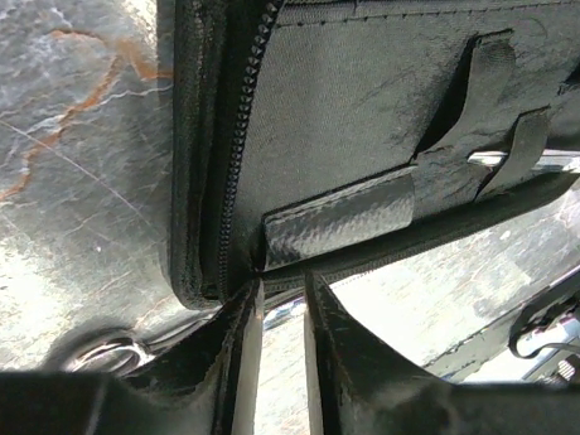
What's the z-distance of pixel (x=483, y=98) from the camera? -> 141 millimeters
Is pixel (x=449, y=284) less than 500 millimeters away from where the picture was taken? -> yes
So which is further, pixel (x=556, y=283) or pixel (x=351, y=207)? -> pixel (x=556, y=283)
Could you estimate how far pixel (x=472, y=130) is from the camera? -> 156 millimeters
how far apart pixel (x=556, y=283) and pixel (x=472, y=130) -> 350 millimeters
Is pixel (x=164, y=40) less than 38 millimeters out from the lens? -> no
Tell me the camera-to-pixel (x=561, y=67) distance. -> 159 millimeters
